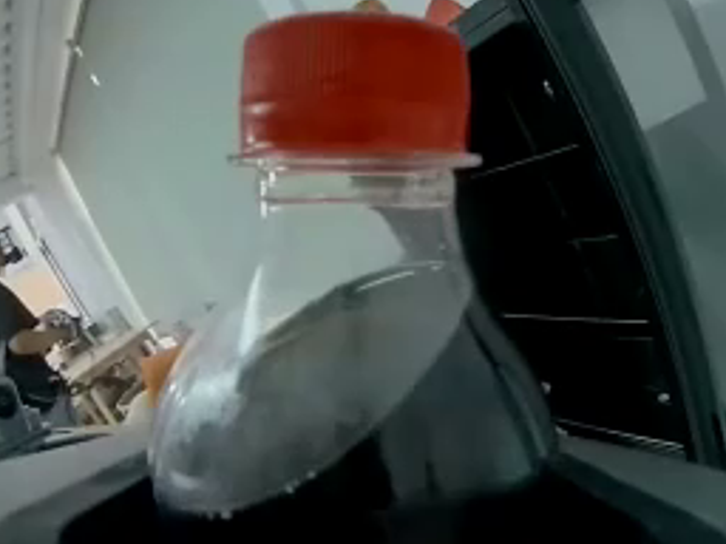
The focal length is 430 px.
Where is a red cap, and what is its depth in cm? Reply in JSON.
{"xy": [355, 83], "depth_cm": 7.2}
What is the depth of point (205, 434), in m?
0.071
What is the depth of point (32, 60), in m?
2.384
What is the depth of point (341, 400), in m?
0.071
